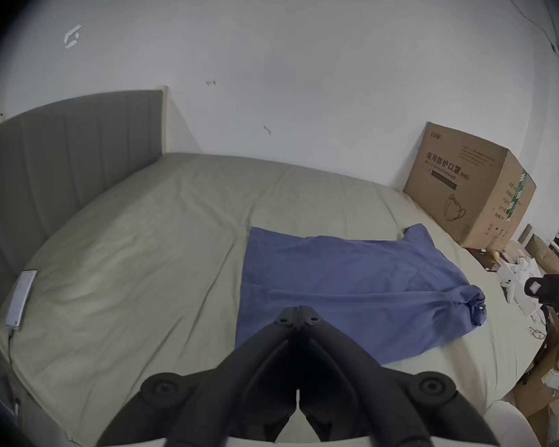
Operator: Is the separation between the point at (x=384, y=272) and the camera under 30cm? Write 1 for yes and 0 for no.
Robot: 0
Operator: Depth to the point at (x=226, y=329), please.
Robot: about 25.6cm
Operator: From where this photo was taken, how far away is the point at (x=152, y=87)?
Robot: about 76.9cm
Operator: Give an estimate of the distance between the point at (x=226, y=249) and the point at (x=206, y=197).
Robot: about 25.0cm
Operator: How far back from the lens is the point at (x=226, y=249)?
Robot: about 40.2cm
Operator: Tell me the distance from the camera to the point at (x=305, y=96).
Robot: about 85.2cm
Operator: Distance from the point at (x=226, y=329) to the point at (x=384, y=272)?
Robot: about 36.5cm
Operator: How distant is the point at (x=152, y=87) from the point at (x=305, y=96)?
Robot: about 85.1cm
